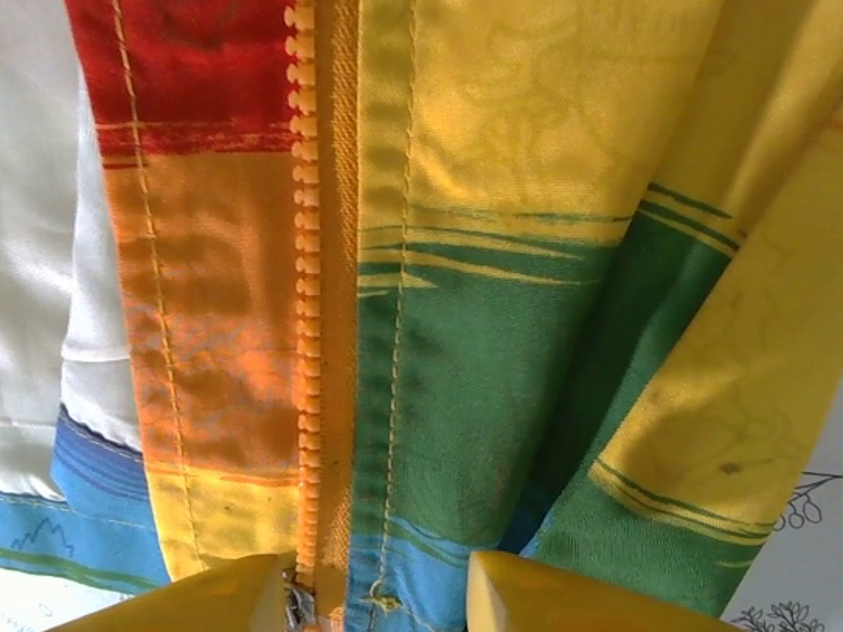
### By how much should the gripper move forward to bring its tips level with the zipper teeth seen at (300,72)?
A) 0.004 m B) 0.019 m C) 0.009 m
B)

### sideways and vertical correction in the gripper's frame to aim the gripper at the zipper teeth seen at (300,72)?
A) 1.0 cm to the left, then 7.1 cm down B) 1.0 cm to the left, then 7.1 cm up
B)

